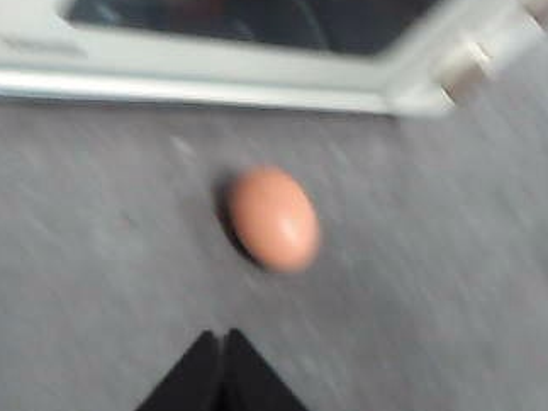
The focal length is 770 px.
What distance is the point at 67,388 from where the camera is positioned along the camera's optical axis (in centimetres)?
32.9

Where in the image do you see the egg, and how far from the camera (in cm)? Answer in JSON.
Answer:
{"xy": [272, 219], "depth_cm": 41.3}

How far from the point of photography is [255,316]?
41.2cm

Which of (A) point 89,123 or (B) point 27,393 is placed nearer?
(B) point 27,393

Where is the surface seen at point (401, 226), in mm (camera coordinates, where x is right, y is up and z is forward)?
(86, -14, 529)

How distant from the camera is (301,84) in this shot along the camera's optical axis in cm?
47.6

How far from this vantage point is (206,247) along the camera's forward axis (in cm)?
41.8

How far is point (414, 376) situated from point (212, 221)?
148 millimetres

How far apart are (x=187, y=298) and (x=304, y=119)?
189 mm

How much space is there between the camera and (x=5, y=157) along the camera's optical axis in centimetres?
37.3

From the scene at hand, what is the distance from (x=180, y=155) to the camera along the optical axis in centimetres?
44.5

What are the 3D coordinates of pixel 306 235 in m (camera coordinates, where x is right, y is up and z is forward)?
(0.017, -0.016, 0.423)

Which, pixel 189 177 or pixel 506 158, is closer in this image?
pixel 189 177

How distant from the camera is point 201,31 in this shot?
15.25 inches

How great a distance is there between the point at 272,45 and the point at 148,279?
146mm

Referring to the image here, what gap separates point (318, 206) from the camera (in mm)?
491

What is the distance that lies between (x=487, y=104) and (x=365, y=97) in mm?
219

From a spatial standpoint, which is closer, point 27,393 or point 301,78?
point 27,393
